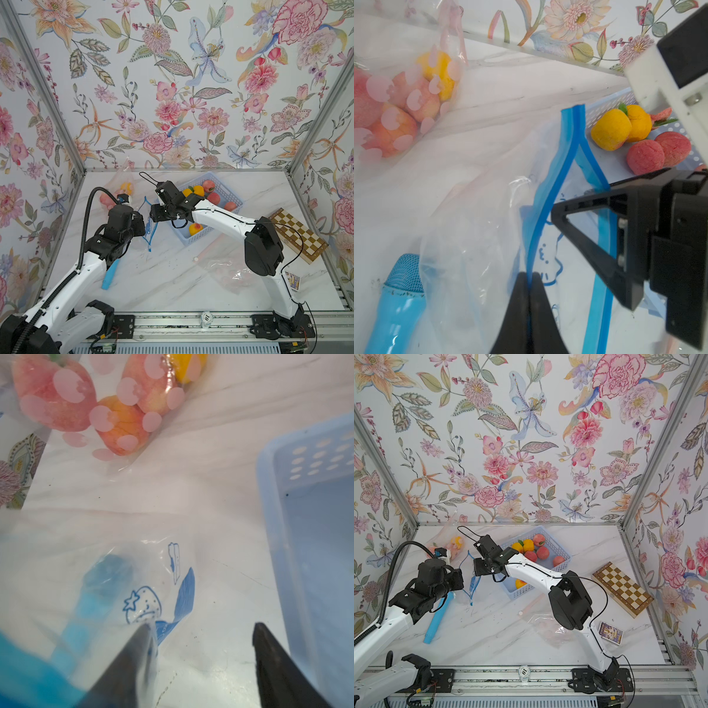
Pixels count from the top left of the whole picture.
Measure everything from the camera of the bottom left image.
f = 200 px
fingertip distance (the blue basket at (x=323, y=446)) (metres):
0.129
